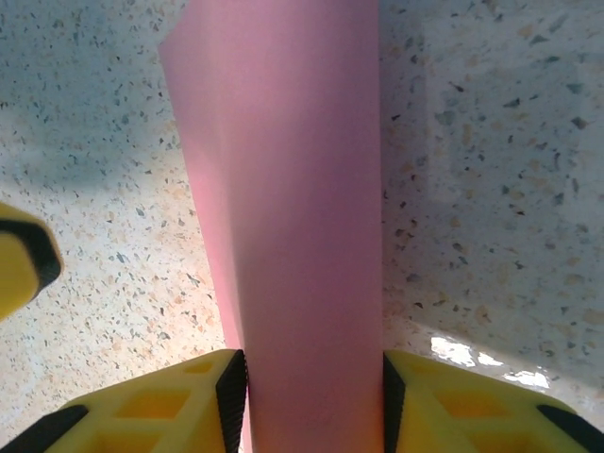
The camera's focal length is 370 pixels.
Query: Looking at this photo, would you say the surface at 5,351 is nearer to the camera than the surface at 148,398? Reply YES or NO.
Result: NO
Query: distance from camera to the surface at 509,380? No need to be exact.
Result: 99 millimetres
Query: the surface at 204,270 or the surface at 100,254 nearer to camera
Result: The surface at 204,270
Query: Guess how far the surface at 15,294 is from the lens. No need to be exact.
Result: 78 millimetres
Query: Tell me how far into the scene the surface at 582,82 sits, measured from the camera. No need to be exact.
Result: 77 millimetres
